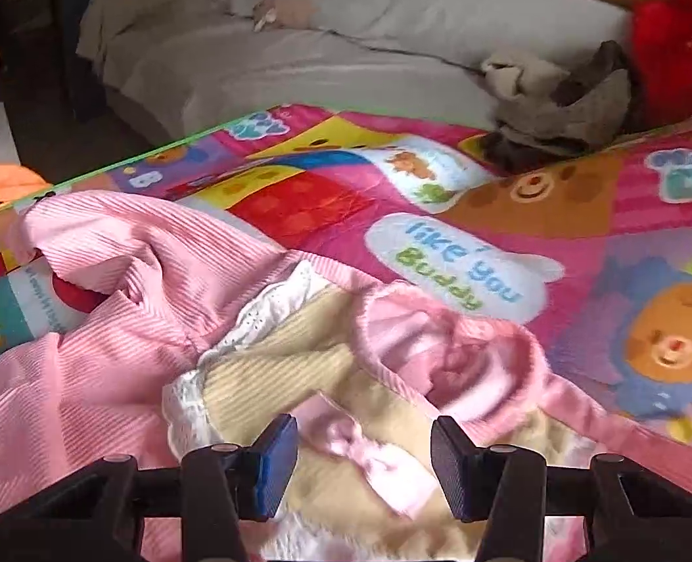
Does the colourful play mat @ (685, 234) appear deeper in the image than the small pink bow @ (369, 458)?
yes
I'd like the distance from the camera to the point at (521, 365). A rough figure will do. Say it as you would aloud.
two hundred seventy millimetres
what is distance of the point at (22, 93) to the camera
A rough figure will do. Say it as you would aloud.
two thousand four hundred twenty-four millimetres
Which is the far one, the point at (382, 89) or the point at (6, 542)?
the point at (382, 89)
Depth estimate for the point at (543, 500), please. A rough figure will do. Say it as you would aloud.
seventy millimetres
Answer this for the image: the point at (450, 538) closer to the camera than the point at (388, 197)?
yes
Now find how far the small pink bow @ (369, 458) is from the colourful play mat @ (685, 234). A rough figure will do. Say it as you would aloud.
two hundred eighty-seven millimetres
